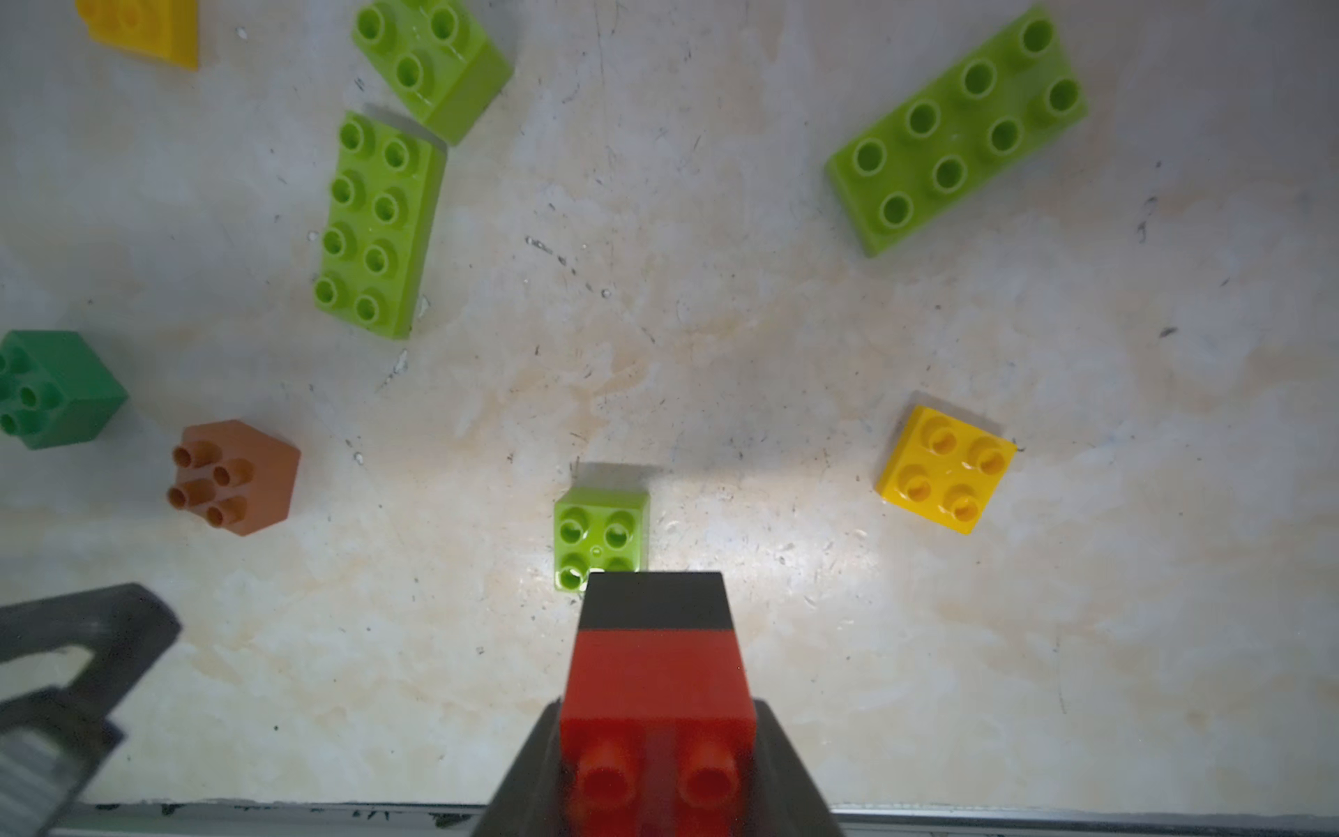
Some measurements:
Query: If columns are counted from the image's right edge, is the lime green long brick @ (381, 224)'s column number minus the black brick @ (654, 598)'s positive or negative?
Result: Positive
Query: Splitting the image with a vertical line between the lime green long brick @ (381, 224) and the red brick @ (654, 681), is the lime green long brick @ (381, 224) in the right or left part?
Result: Left
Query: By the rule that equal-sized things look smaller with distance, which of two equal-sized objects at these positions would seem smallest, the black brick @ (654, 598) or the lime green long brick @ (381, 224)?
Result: The lime green long brick
